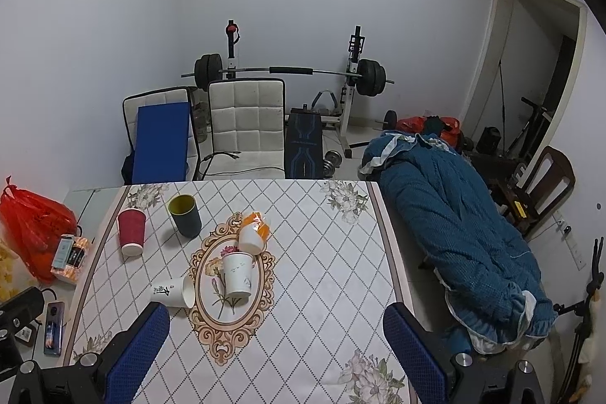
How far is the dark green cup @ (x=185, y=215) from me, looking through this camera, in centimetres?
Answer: 59.0cm
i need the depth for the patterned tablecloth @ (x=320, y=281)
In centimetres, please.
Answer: 59.7cm
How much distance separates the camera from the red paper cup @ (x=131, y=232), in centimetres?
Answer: 60.1cm
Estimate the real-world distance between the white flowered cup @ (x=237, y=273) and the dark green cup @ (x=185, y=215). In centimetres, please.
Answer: 19.2cm
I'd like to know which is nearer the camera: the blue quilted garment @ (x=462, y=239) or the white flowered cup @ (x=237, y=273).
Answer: The white flowered cup
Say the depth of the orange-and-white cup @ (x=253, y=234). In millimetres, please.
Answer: 599mm
